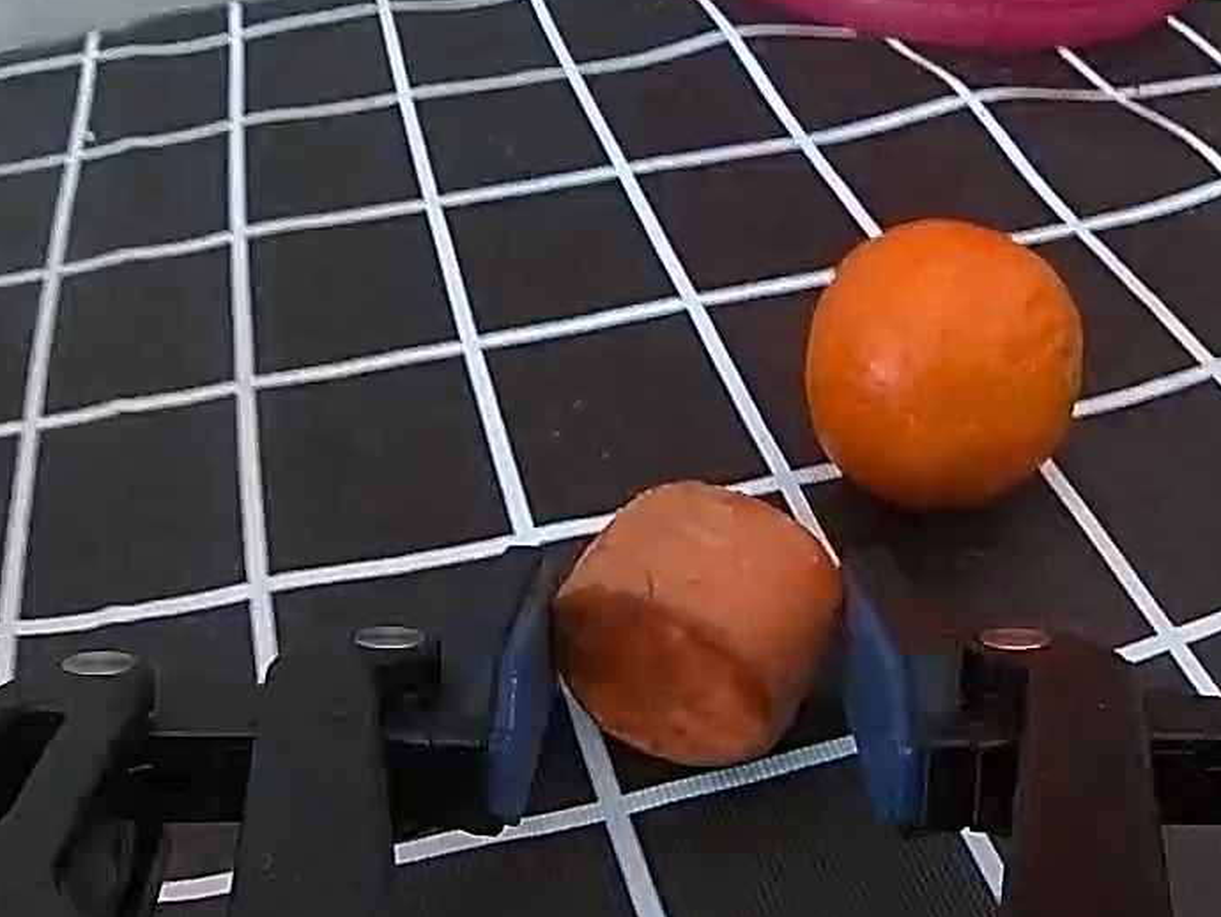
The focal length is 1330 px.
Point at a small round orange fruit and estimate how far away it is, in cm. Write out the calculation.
Pixel: (942, 379)
Edges: (901, 505), (982, 228)
Span in the image = √((982 - 901)² + (505 - 228)²) = 289 px
True span ≈ 3.9 cm
Distance from the camera = focal length · true span / span in the image = 1330 · 3.9 / 289 = 17.9 cm
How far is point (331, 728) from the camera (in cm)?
8.6
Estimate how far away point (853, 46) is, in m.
0.307
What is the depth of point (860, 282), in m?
0.174
